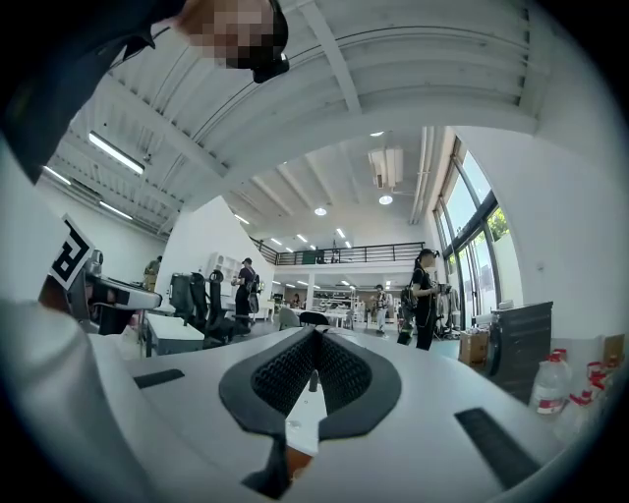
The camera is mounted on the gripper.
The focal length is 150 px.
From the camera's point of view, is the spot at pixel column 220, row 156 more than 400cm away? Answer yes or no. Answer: no
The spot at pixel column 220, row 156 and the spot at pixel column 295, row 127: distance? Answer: 111cm
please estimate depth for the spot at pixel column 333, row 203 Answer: 701cm
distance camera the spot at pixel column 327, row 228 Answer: 705cm
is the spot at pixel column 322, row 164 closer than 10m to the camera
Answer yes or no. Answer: yes
